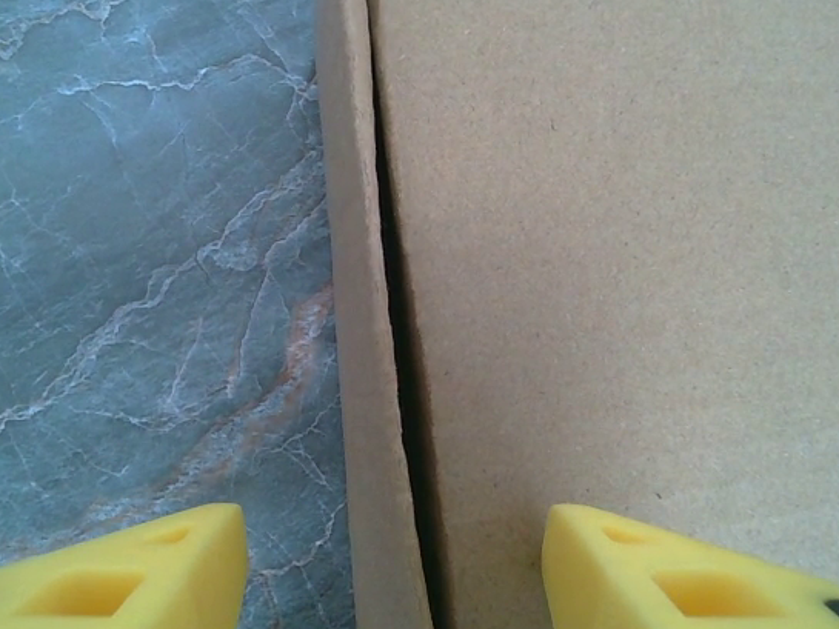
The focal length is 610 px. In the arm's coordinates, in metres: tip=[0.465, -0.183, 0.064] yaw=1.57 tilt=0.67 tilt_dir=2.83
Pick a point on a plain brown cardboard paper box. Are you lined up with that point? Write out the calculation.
Plain brown cardboard paper box: pixel (635, 126)
Where the gripper would land if it went straight down: (347, 496)
Offset right in the picture ≈ 0.051 m
Offset up in the picture ≈ 0.075 m
Picture right, in the arm's axes = (cos(yaw), sin(yaw)) = (cos(1.57), sin(1.57)) = (0.001, 1.000)
Picture up, in the arm's axes = (-sin(yaw), cos(yaw)) = (-1.000, 0.001)
Move = offset right × picture right + offset up × picture up = 0.051 × (0.001, 1.000) + 0.075 × (-1.000, 0.001) = (-0.075, 0.051) m
Target = tip + move = (0.465, -0.183) + (-0.075, 0.051) = (0.390, -0.132) m
Distance to move = √((-0.075)² + 0.051²) = 0.091 m
Lined up (within 0.02 m)? 0.091 ≥ 0.02, so no
